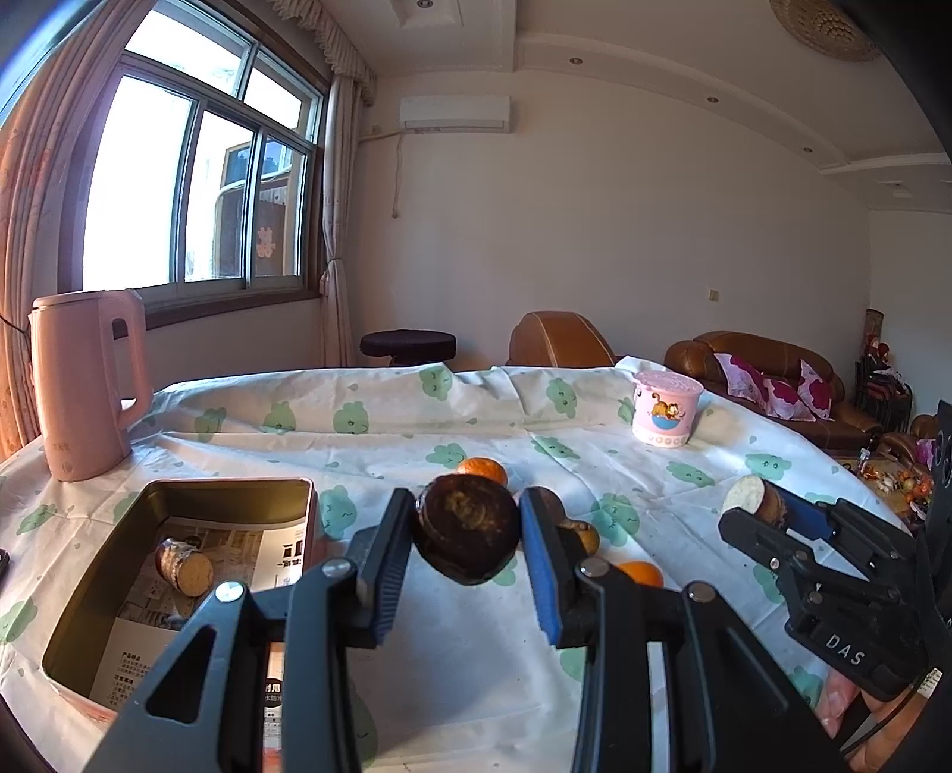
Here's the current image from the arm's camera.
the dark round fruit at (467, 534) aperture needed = 3.4 cm
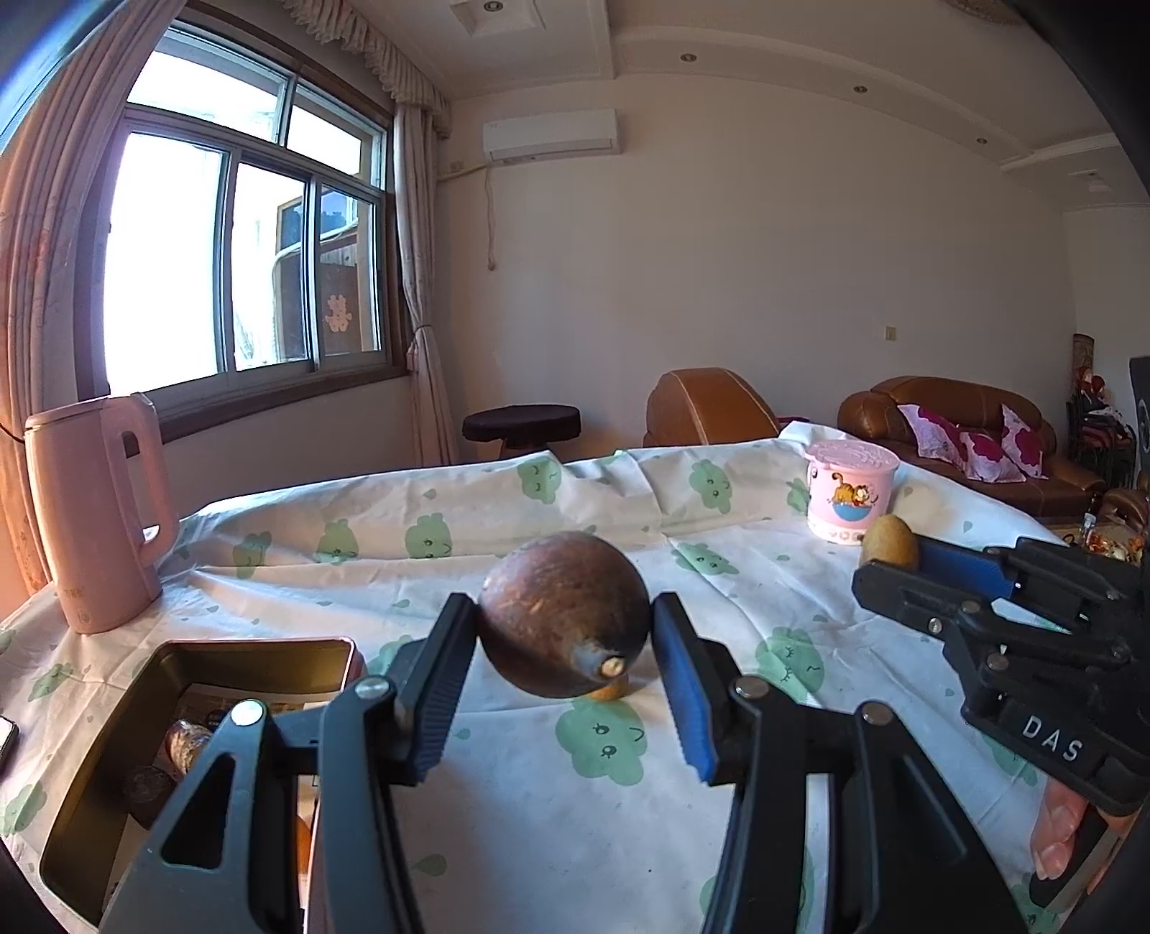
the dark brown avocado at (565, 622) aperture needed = 4.5 cm
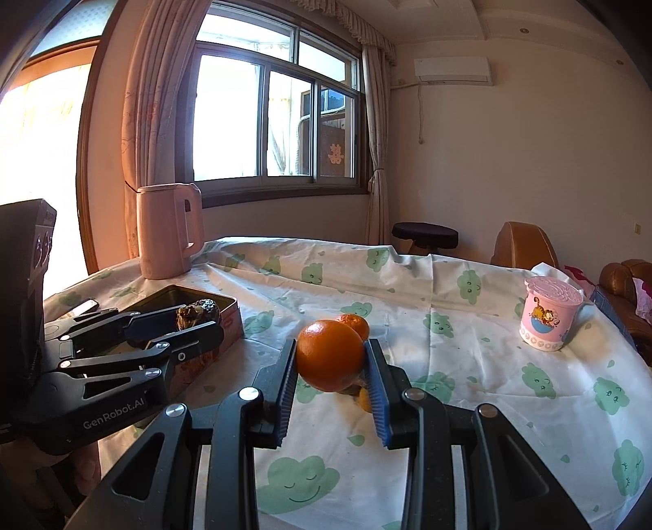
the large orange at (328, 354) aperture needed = 3.1 cm
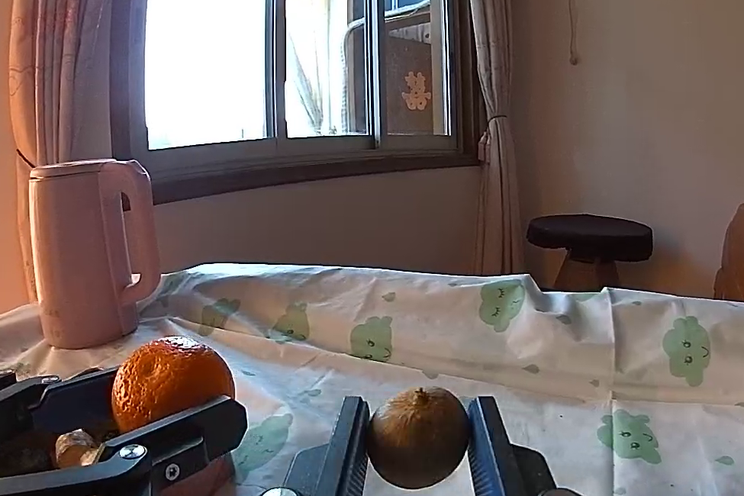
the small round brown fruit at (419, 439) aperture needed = 2.3 cm
